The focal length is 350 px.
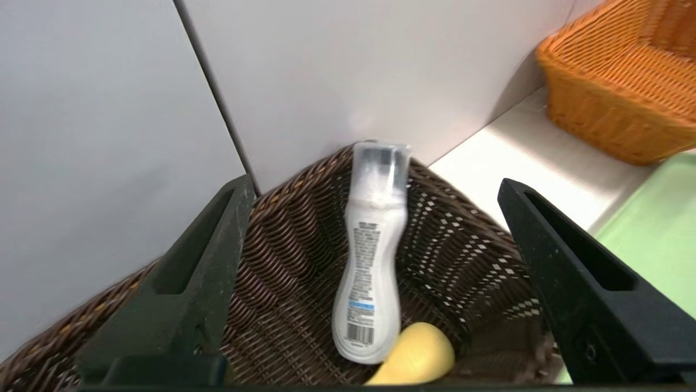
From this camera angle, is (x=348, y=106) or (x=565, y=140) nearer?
(x=348, y=106)

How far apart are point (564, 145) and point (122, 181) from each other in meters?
0.442

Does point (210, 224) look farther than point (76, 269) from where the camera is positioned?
No

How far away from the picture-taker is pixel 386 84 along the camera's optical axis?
11.00 inches

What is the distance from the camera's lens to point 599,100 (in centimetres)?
35.0

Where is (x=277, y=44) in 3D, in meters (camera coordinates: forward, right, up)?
(0.202, -0.040, 0.089)

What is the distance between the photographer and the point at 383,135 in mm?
316

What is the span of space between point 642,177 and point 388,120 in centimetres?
29.4

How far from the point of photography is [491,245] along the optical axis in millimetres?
231

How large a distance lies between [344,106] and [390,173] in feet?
0.212

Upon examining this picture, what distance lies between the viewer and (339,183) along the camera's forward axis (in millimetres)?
280

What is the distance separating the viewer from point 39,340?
0.196 meters

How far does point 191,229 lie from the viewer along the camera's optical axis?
0.094 metres

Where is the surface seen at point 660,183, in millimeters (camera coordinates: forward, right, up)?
(367, 331, 15)

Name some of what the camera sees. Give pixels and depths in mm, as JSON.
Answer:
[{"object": "white bottle", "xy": [370, 272], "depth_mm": 246}, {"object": "yellow rice spoon", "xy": [421, 354], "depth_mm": 264}]

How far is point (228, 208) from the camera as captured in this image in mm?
105

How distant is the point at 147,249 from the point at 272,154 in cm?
10.4

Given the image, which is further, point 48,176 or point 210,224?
point 48,176
